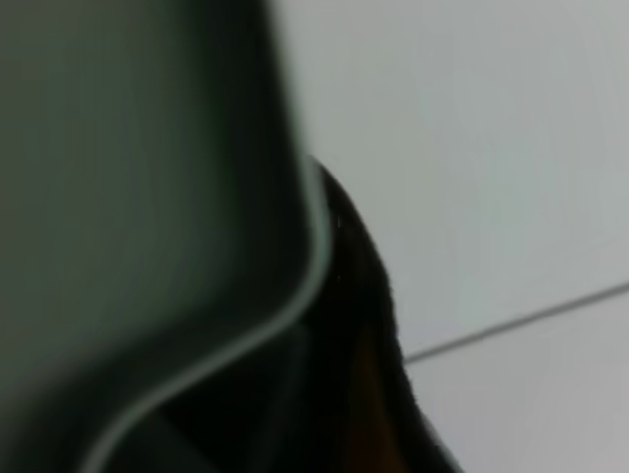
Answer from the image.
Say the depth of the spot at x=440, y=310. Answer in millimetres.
Estimated at 462 mm.
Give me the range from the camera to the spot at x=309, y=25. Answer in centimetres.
That's 41.8 cm.
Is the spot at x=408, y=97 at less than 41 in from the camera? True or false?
True
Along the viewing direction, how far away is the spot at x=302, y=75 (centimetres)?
Close to 42.3 cm.
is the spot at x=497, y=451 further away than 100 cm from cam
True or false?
False
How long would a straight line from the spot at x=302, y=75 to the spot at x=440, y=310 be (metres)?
Around 0.137 m.
